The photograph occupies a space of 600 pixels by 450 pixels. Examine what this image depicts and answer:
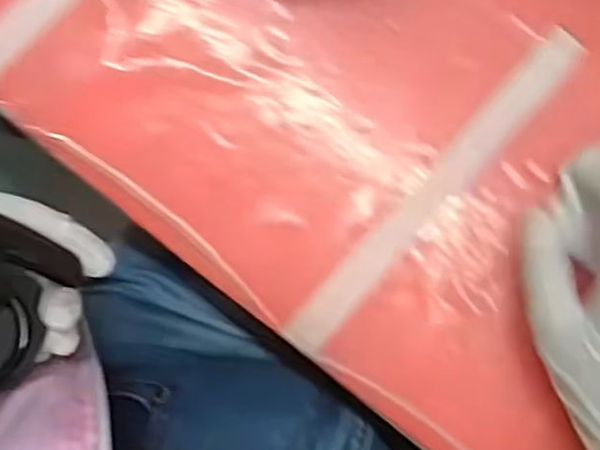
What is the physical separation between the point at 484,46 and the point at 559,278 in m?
0.119

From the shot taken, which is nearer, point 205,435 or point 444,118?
point 444,118

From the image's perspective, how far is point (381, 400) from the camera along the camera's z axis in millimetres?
340

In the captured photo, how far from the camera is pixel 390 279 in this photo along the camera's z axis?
1.108ft

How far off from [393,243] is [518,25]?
12.6 cm

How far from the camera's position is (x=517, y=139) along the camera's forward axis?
0.338m

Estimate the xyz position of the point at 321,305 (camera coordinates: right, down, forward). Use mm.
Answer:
(11, 38, 336)

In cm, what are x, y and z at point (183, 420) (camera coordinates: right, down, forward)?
(-6.3, 10.5, 38.4)

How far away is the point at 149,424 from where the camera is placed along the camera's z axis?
0.377 metres

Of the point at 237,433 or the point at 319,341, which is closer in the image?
the point at 319,341

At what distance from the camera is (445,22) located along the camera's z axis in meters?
0.330

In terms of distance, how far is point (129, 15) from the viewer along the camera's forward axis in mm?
333

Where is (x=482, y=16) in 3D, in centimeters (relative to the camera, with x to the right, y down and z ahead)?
(9.2, -10.5, 32.8)

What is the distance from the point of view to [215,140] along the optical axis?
1.085 feet

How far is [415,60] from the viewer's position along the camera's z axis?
0.333 meters

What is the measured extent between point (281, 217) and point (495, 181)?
109 mm

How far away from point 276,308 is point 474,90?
0.482 feet

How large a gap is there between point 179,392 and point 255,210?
0.422 feet

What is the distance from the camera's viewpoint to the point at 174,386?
401 millimetres

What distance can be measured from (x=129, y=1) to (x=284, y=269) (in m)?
0.153
